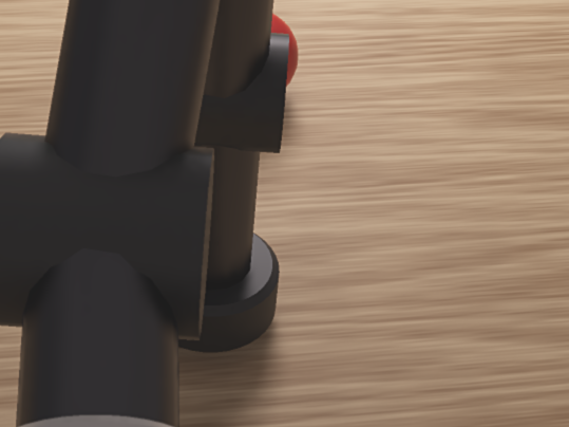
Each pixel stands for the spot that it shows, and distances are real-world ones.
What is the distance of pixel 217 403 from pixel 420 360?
0.11 meters

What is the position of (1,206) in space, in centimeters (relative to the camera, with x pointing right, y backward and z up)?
(-7.7, -34.6, 0.2)

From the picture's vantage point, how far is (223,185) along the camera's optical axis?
0.62m

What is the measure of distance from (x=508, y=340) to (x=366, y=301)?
80 mm

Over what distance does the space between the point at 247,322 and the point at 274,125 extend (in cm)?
12.8

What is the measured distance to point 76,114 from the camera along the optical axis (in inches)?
13.98

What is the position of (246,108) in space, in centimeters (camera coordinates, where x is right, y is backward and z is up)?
(-1.7, -58.2, 4.8)

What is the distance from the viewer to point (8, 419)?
2.083 ft

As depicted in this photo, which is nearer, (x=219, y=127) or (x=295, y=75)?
(x=219, y=127)

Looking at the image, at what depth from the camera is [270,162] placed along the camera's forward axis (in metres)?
0.80

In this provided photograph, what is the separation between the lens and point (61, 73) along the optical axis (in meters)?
0.36

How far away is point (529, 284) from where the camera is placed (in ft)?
2.42

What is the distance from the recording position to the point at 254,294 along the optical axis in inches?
26.17

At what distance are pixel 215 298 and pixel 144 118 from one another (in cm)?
31.4

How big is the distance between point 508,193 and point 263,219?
6.13 inches

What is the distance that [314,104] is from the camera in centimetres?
85.2

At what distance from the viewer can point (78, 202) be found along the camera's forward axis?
0.35 meters

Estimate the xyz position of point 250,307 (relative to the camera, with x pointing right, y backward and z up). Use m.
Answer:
(-0.017, -0.662, -0.048)

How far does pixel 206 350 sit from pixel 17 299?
12.81 inches
